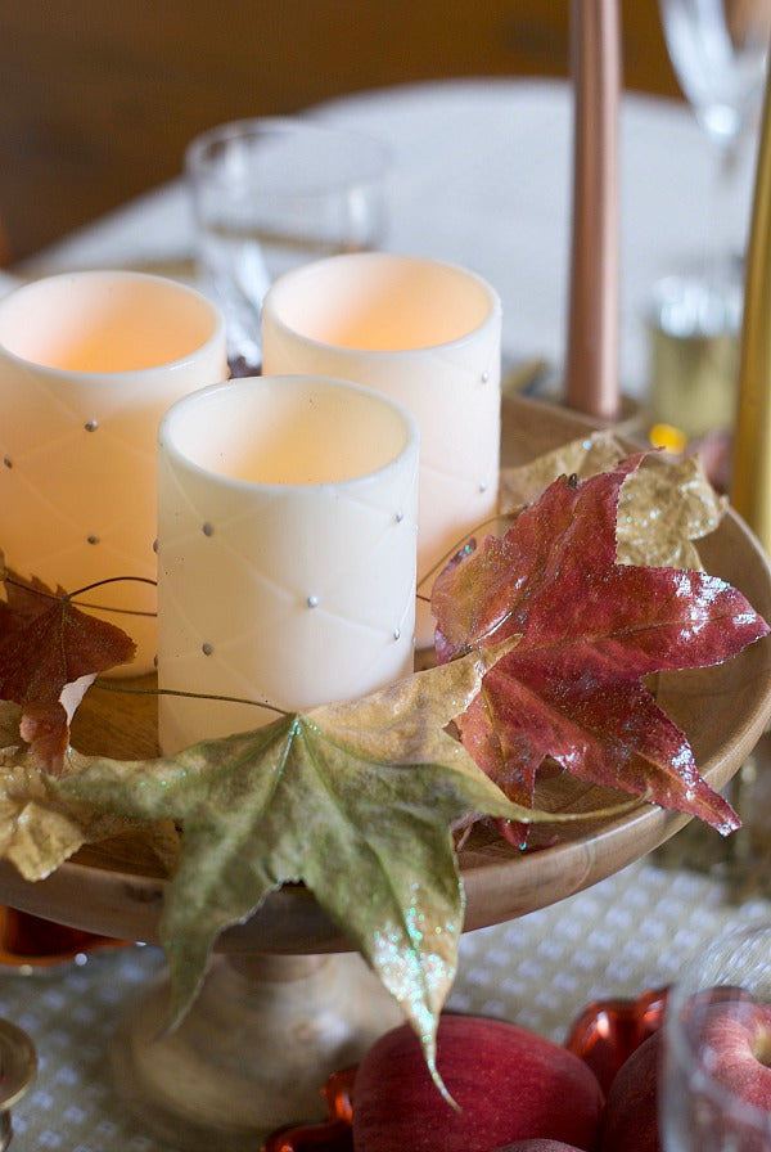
Width of the clear drinking glass at <278, 210> please.
(A) 9.1 inches
(B) 14.9 inches
(C) 5.5 inches
(D) 3.4 inches
Answer:
(D) 3.4 inches
Width of the white pillar candle at <413, 368> please.
(A) 1.4 inches
(B) 0.4 inches
(C) 2.7 inches
(D) 0.7 inches
Answer:
(C) 2.7 inches
Width of the dried autumn leaf at <324, 831> please.
(A) 4.8 inches
(B) 1.8 inches
(C) 7.9 inches
(D) 2.9 inches
Answer:
(A) 4.8 inches
From the camera's point of view, is the dried autumn leaf at <324, 831> or the clear drinking glass at <278, 210> farther away?
(A) the dried autumn leaf
(B) the clear drinking glass
Answer:
(B) the clear drinking glass
